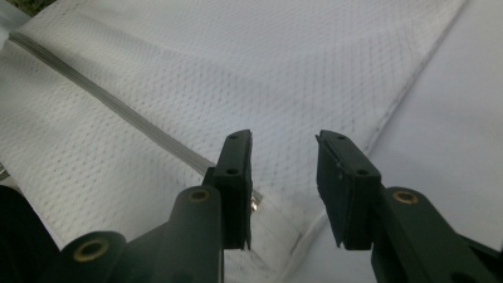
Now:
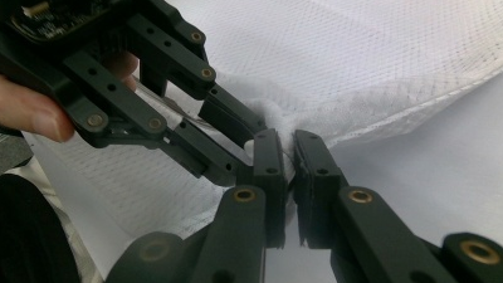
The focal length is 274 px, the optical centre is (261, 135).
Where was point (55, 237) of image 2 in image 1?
[41, 237]
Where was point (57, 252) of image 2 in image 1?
[43, 250]
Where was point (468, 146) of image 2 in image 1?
[424, 75]
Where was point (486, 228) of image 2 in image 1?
[445, 150]
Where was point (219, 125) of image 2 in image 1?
moved
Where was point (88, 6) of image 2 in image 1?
out of view
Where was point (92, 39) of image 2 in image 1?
out of view
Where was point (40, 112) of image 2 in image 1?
out of view
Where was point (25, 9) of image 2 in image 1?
out of view
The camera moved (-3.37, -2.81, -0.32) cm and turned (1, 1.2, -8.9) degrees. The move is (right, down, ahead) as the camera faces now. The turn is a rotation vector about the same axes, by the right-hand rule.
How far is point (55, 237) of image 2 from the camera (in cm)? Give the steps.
Same point in image 1: (41, 237)
Lens distortion: small
With the camera's turn undone = (41, 237) rotated by (-1, -1.2, 8.9) degrees = (16, 208)
Shift in x = 16 - 55 = -39 px
Pixels from centre = 16 - 261 = -245 px
Depth = (focal length * move right - pixels from centre * move ahead) / shift = (274 * (-3.37) - (-245) * (-0.32)) / (-39) = (-923.38 - 78.4) / (-39) = -1001.78 / (-39) = 25.7 cm
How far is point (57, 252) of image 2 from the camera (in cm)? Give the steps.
Same point in image 1: (43, 250)
Lens distortion: small
With the camera's turn undone = (43, 250) rotated by (-1, -1.2, 8.9) degrees = (16, 221)
Shift in x = 16 - 57 = -41 px
Pixels from centre = 16 - 261 = -245 px
Depth = (focal length * move right - pixels from centre * move ahead) / shift = (274 * (-3.37) - (-245) * (-0.32)) / (-41) = (-923.38 - 78.4) / (-41) = -1001.78 / (-41) = 24.4 cm
